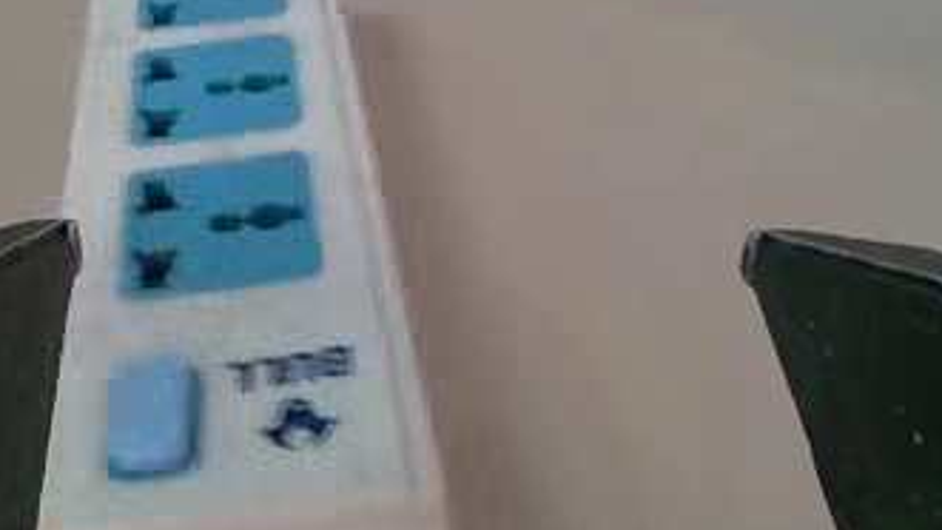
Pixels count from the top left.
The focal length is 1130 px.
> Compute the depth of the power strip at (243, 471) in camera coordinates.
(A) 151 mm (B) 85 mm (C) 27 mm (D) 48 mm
A
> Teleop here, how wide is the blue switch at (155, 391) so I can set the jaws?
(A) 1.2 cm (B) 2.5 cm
A
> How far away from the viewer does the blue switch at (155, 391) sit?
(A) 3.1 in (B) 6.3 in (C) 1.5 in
B
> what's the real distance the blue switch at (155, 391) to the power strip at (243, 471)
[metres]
0.018 m.
